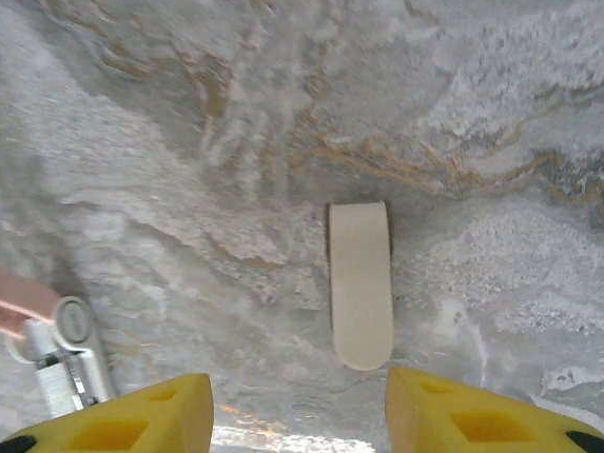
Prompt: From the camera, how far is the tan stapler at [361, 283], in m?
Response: 0.151 meters.

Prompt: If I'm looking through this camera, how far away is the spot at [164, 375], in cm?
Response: 20.0 centimeters.

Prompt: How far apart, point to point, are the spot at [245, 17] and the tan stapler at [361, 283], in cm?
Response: 13.7 centimeters.

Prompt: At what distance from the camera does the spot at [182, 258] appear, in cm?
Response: 19.9 centimeters.

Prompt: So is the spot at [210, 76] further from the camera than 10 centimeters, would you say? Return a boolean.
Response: True

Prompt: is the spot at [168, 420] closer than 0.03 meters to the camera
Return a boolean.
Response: False

